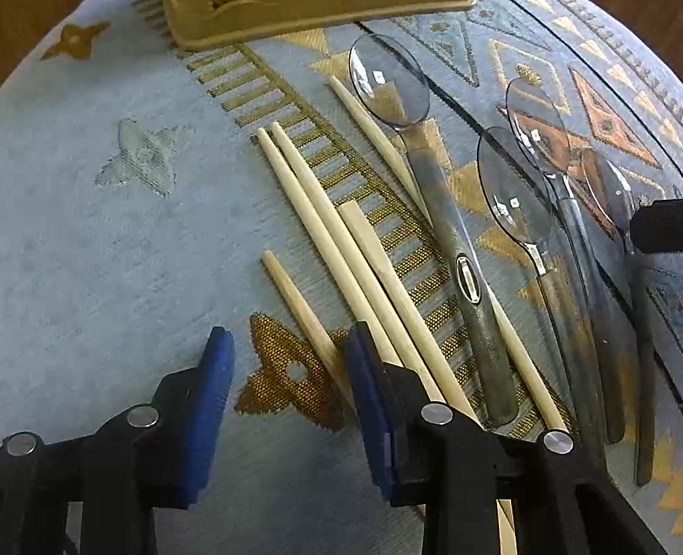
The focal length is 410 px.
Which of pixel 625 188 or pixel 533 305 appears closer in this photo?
pixel 533 305

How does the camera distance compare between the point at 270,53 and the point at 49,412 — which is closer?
the point at 49,412

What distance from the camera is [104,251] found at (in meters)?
0.130

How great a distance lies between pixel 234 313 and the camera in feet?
0.430

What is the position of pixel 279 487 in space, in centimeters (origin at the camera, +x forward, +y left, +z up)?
(11.6, 1.7, -6.6)

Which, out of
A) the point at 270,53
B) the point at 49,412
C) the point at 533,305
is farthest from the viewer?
the point at 270,53

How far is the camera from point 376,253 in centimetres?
14.2

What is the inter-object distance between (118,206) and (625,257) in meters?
0.223

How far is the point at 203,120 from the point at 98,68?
2.77 inches

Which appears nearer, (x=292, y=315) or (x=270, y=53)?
(x=292, y=315)

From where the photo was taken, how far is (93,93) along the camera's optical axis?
0.492 feet

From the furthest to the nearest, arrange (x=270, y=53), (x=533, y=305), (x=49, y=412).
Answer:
(x=270, y=53)
(x=533, y=305)
(x=49, y=412)

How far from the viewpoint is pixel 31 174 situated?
133 millimetres

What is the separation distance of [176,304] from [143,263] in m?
0.020

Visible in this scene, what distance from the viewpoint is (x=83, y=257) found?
12.8cm

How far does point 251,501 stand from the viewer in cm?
11.3

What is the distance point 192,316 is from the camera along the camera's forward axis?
12.8 cm

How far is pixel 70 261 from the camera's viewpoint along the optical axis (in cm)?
12.6

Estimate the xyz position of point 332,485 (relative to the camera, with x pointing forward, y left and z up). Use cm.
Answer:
(11.9, 0.1, -6.6)

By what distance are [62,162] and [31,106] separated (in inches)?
1.86

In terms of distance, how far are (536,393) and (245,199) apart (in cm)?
12.8

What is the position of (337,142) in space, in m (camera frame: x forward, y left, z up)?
(0.158, 0.001, 0.053)

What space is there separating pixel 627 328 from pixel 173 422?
0.593 feet
